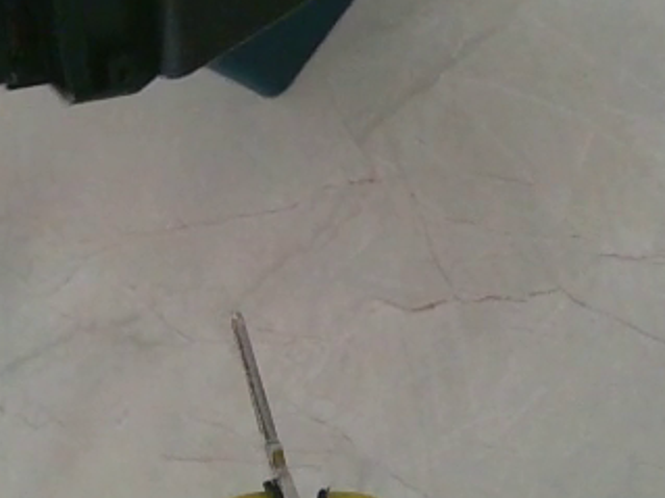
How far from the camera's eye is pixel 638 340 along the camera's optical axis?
248 mm

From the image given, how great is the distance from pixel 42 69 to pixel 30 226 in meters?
0.27

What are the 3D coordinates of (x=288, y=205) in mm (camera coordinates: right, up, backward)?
(-18, 18, -329)

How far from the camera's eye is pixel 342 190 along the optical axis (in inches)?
12.44

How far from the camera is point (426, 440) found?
0.28 meters

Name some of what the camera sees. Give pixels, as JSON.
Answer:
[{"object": "key", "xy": [259, 401]}]

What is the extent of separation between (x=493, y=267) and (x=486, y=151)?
1.61 inches

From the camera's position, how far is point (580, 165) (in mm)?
266

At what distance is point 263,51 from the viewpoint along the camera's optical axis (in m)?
0.32

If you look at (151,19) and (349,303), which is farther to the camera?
(349,303)

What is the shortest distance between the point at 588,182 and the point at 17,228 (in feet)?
0.98

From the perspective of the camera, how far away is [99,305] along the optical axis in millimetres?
383

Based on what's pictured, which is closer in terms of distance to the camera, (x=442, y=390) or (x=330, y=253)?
(x=442, y=390)

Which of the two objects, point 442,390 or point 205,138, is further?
point 205,138

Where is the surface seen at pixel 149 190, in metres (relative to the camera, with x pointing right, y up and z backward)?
(-0.085, 0.027, -0.376)

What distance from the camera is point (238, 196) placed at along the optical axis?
346mm

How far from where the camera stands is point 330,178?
320mm

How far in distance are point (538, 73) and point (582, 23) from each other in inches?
0.82
